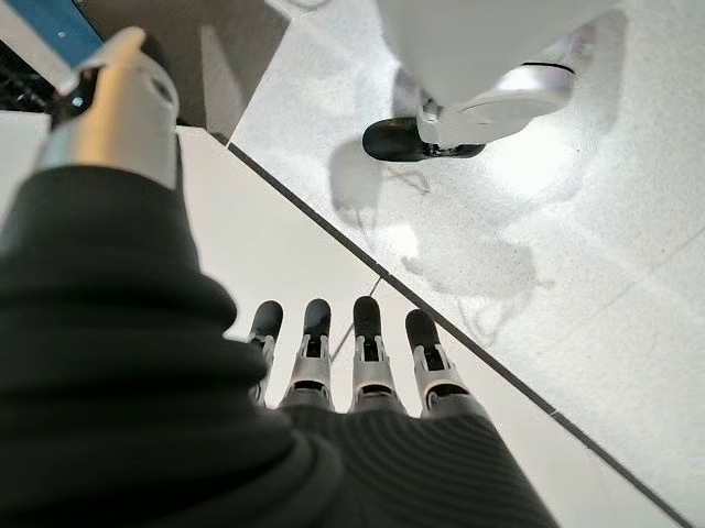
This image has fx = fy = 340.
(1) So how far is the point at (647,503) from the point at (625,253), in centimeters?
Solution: 34.4 centimetres
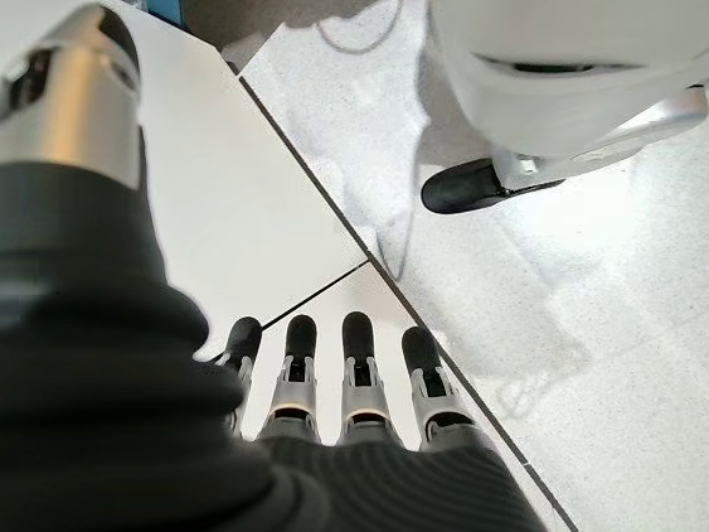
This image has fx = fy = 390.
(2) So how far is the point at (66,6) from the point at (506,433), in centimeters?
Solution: 71.3 centimetres
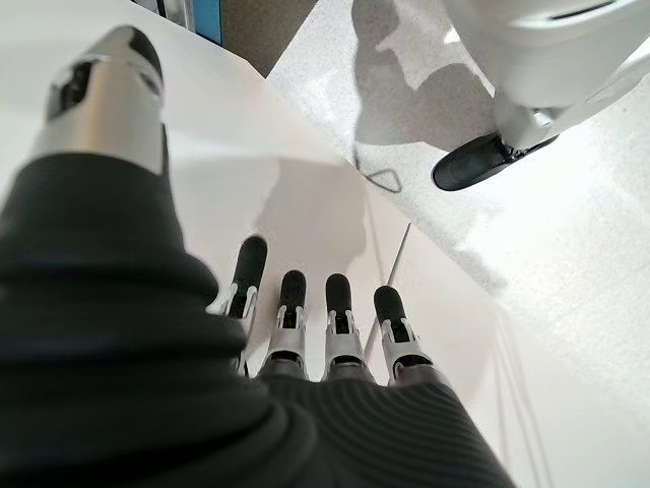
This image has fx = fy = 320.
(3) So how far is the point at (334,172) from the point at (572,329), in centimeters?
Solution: 48.4 centimetres
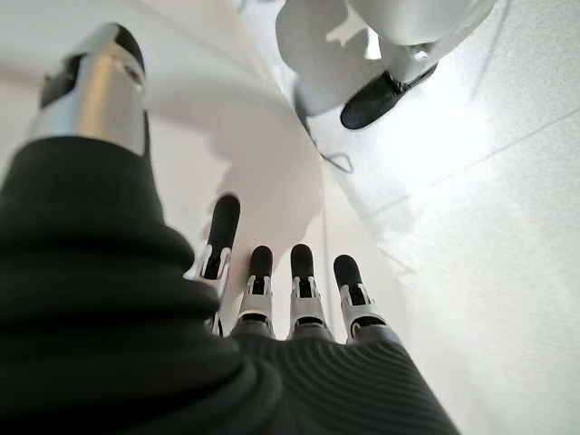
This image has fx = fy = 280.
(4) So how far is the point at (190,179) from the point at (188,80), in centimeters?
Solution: 10.7 centimetres
